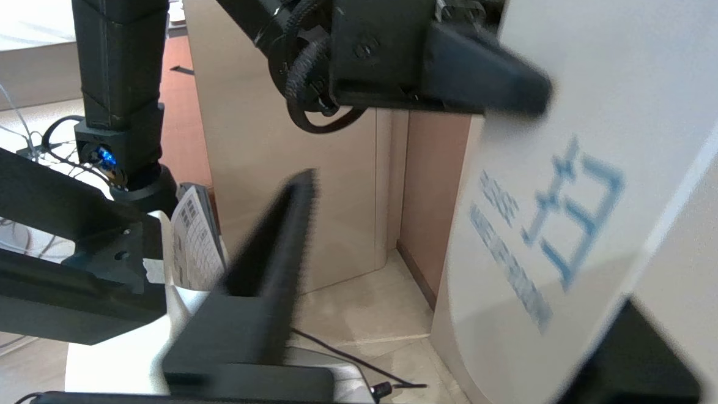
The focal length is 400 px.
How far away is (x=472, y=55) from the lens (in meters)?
0.125

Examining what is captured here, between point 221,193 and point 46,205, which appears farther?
point 221,193

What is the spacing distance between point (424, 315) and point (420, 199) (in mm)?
307

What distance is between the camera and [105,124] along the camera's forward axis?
1.389 feet

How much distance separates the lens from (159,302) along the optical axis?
0.227 meters

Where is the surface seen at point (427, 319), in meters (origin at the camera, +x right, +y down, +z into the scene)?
(0.179, 0.307, 1.017)

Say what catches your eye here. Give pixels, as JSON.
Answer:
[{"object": "card", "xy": [567, 185]}, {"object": "cable", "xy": [356, 360]}]

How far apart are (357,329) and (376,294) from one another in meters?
0.112

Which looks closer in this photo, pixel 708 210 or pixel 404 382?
pixel 708 210

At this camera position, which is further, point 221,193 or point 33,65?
point 33,65

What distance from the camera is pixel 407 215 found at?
1108 millimetres

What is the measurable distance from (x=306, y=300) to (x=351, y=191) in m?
0.360

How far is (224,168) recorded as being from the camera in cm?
79.8

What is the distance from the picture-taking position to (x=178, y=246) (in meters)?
0.305

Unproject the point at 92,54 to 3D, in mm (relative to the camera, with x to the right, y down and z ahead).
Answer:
(-244, -135, 364)

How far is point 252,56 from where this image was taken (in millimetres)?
696

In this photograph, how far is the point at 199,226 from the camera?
366mm

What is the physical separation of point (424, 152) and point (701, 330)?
0.652 m
